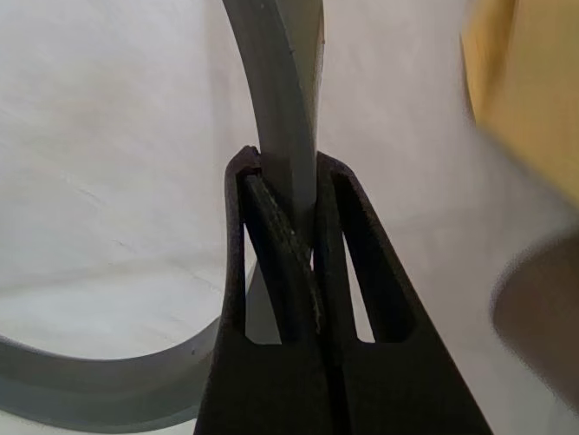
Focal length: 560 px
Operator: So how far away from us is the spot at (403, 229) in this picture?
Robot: 0.402 meters
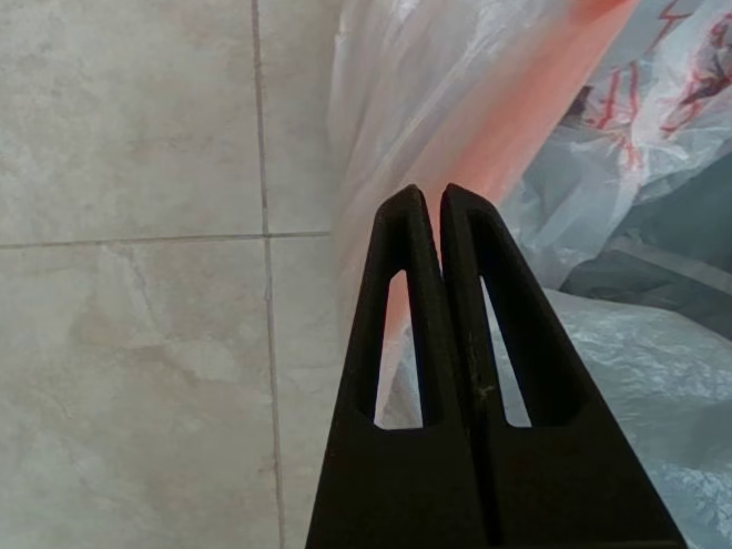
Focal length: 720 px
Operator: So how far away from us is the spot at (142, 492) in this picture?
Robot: 0.542 meters
